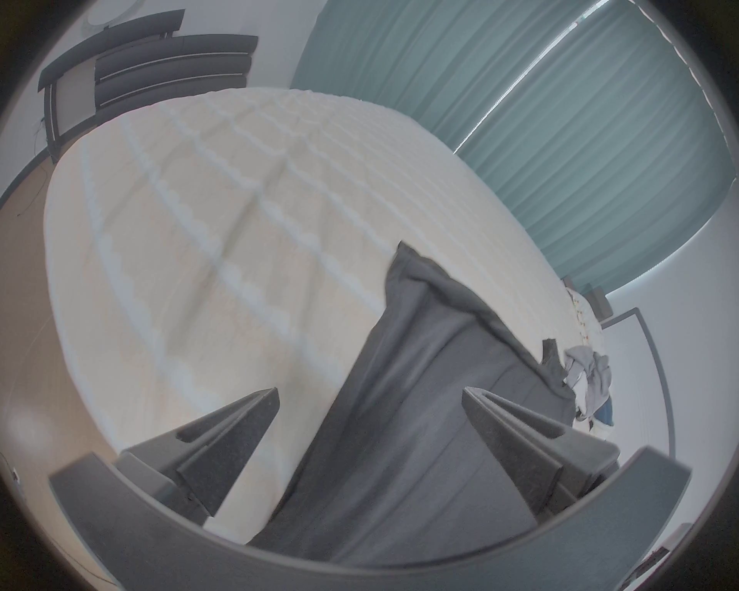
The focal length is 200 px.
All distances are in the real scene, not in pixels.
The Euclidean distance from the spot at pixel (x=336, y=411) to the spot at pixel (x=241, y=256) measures 0.143 m.
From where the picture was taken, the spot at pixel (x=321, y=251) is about 0.190 m away.
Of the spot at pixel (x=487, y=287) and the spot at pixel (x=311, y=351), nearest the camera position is the spot at pixel (x=311, y=351).
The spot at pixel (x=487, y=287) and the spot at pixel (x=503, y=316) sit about 0.061 m from each other.
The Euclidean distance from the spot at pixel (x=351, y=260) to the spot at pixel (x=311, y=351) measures 0.102 m.
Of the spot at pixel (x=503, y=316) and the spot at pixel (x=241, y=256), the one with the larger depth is the spot at pixel (x=503, y=316).
